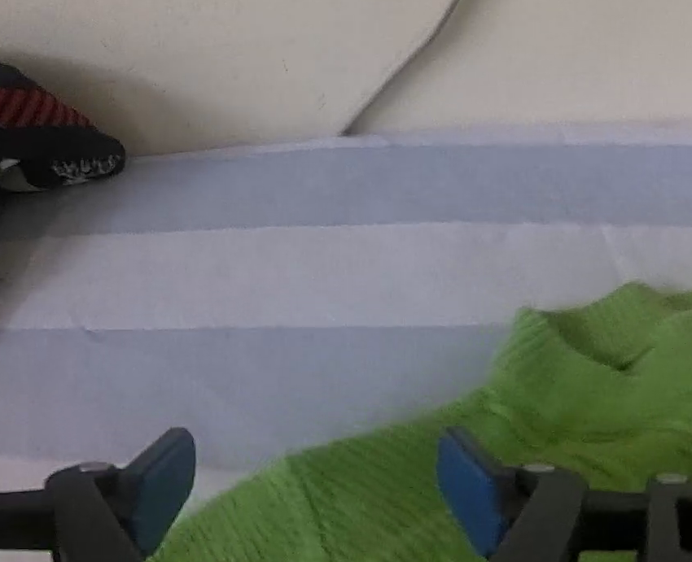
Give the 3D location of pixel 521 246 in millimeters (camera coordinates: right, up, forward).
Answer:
(77, 15, 257)

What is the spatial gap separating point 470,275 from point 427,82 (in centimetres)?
10.0

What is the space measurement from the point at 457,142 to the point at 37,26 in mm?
220

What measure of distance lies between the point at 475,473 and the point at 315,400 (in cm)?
11.2

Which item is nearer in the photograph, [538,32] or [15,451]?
[15,451]

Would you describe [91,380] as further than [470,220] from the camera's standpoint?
No

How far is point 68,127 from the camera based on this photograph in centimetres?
28.8

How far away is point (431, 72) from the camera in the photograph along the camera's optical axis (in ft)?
0.91

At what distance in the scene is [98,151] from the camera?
30.3cm

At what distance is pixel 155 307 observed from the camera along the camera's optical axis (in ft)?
0.80

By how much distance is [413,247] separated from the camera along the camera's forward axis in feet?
0.85

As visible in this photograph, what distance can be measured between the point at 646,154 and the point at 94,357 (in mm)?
295

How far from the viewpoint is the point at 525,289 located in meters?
0.24

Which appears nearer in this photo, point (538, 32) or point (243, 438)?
point (243, 438)

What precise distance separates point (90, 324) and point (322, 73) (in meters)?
0.16

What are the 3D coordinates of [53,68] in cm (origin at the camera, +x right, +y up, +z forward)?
(-14.5, 10.8, 26.5)

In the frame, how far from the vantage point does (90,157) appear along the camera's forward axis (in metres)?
0.30

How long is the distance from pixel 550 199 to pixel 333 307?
0.395ft

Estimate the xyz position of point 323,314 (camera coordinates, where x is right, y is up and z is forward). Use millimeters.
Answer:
(-9, -13, 237)

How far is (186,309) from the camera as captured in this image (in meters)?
0.24

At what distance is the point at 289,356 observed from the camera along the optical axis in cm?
22.4
